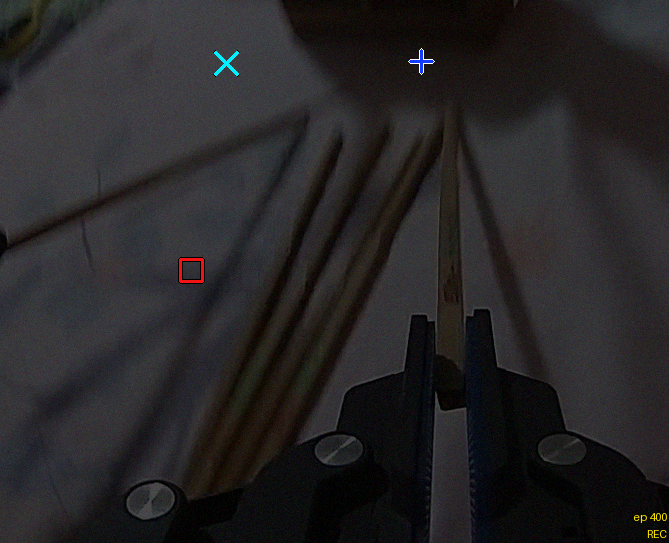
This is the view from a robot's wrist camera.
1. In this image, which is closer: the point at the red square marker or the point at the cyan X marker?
The point at the red square marker
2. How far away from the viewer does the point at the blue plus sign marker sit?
32.3 cm
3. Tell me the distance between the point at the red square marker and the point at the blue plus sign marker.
17.1 cm
